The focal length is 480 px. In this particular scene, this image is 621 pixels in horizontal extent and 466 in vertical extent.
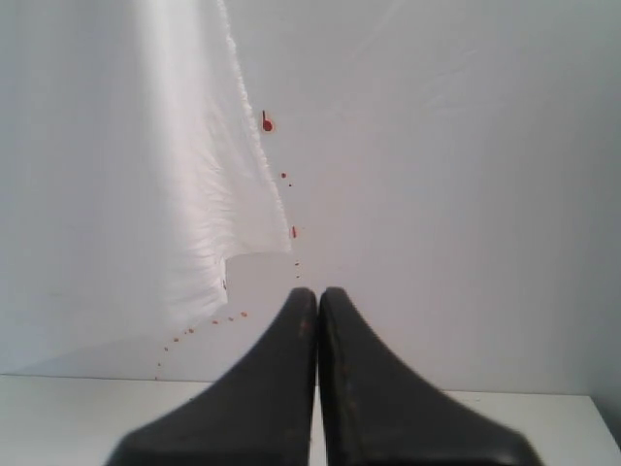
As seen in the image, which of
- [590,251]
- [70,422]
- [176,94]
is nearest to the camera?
[176,94]

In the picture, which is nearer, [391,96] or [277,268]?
[391,96]

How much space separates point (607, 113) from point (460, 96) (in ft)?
0.487

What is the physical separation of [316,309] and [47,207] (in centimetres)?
56.2

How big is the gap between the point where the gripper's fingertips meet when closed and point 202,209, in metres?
0.417

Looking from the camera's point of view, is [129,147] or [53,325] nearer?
[129,147]

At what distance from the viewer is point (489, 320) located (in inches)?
24.73

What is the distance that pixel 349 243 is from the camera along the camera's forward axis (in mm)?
599

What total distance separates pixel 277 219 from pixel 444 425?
20.94 inches

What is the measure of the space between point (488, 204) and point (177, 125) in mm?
355

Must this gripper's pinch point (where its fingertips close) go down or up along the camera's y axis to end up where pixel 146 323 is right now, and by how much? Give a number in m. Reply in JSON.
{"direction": "down", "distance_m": 0.103}

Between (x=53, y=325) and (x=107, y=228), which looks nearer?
(x=107, y=228)

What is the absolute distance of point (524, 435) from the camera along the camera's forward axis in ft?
2.011

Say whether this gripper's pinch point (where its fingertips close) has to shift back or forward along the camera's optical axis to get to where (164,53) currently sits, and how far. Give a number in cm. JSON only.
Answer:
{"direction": "forward", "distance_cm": 33.1}

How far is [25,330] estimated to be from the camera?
71.5cm

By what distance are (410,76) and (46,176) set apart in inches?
16.42

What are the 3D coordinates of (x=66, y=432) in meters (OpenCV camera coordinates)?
(-0.334, 0.301, 0.664)

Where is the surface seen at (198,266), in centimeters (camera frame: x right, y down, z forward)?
(-12.1, 5.8, 52.3)

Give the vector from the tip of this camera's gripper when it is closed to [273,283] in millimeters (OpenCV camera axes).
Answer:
(-51, 61, 525)

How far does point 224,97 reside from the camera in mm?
503

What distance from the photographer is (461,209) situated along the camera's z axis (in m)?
0.560

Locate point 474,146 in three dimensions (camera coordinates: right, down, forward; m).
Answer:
(0.180, -0.074, 0.523)

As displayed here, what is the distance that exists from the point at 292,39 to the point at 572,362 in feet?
1.795

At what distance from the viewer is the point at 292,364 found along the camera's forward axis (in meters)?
0.080

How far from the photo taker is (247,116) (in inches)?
20.42

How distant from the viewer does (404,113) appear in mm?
515

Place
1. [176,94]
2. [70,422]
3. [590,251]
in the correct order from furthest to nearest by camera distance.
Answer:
1. [70,422]
2. [590,251]
3. [176,94]
